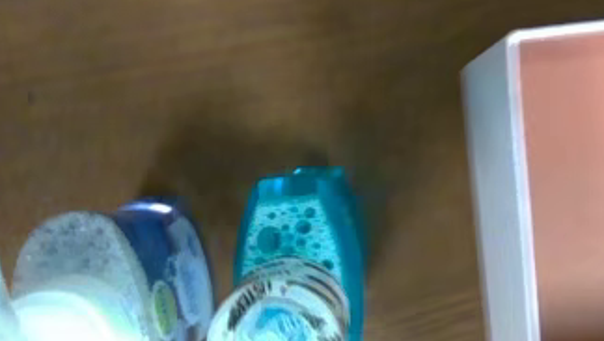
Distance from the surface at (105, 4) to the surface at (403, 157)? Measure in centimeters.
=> Somewhere around 16.6cm.
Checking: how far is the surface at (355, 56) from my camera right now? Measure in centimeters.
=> It's about 30.7cm away.
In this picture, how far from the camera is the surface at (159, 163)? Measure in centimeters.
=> I'd say 32.0cm.
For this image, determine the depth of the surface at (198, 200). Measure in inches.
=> Maybe 12.5in.
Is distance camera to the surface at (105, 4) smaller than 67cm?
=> yep
